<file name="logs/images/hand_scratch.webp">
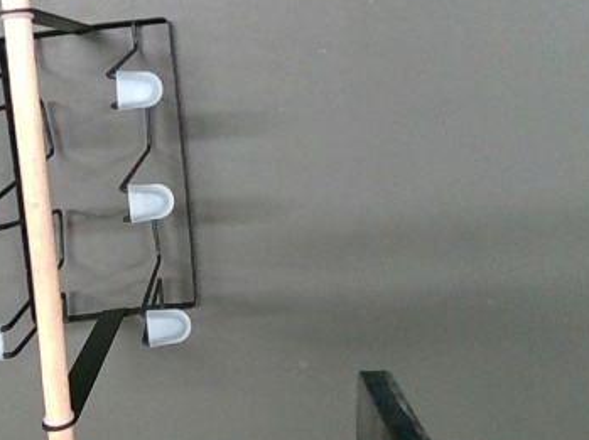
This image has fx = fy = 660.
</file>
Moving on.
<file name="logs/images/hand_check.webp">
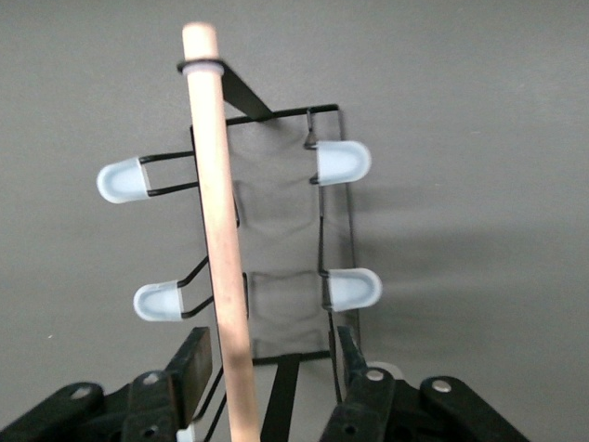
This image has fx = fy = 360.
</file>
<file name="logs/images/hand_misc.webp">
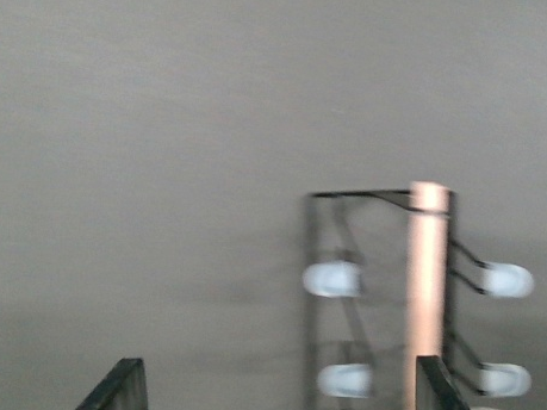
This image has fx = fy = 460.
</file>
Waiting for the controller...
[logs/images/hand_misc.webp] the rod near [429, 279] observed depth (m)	0.250
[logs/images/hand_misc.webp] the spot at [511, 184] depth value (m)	0.412
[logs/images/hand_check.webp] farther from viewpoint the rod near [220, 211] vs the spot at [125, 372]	spot at [125, 372]
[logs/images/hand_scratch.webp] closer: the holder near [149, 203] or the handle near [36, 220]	handle
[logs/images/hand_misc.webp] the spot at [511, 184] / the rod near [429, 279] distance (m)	0.219
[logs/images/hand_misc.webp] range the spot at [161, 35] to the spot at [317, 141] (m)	0.170
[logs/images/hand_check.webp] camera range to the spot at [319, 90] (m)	0.314
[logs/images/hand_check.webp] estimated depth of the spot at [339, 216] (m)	0.326
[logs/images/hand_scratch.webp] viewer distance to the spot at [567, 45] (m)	0.520
